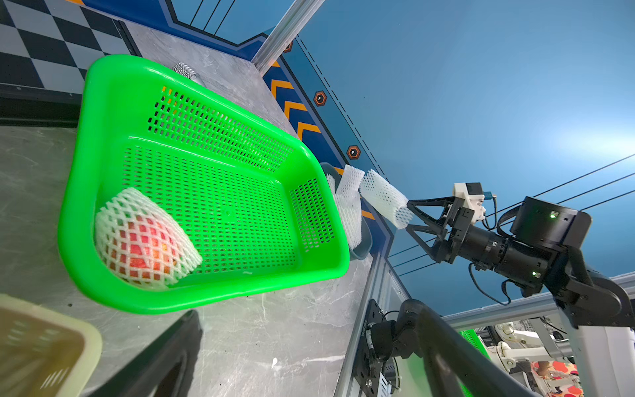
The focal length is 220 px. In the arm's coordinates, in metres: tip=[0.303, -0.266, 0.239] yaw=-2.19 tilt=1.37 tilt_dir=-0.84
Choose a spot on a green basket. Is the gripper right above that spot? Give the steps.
Green basket: pixel (166, 139)
Spot straight below the gripper: (132, 383)
Offset right in the picture ~ -0.094 m, ignoring height (the point only appears right of the landing spot because of the viewpoint)
Offset up in the picture ~ 0.257 m
Picture right, in the arm's axes = (cos(yaw), sin(yaw)) = (cos(-2.19), sin(-2.19)) = (-0.580, -0.814)
Picture up, in the arm's axes = (-sin(yaw), cos(yaw)) = (0.814, -0.580)
Move = offset right * picture right + offset up * picture up = -0.094 * (-0.580, -0.814) + 0.257 * (0.814, -0.580) = (0.264, -0.073) m
Target = tip + move = (0.303, -0.266) + (0.264, -0.073) = (0.567, -0.339) m
Length of the move = sqrt(0.264**2 + (-0.073)**2) = 0.274 m
Lined up (within 0.02 m)? 0.274 >= 0.02, so no
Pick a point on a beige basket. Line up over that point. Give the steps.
Beige basket: pixel (49, 345)
Spot straight below the gripper: (132, 383)
Offset right in the picture ~ -0.070 m
Offset up in the picture ~ 0.009 m
Picture right, in the arm's axes = (cos(yaw), sin(yaw)) = (cos(-2.19), sin(-2.19)) = (-0.580, -0.814)
Picture up, in the arm's axes = (-sin(yaw), cos(yaw)) = (0.814, -0.580)
Move = offset right * picture right + offset up * picture up = -0.070 * (-0.580, -0.814) + 0.009 * (0.814, -0.580) = (0.048, 0.052) m
Target = tip + move = (0.303, -0.266) + (0.048, 0.052) = (0.351, -0.214) m
Length of the move = sqrt(0.048**2 + 0.052**2) = 0.071 m
Lined up already (within 0.02 m)? 0.071 >= 0.02, so no
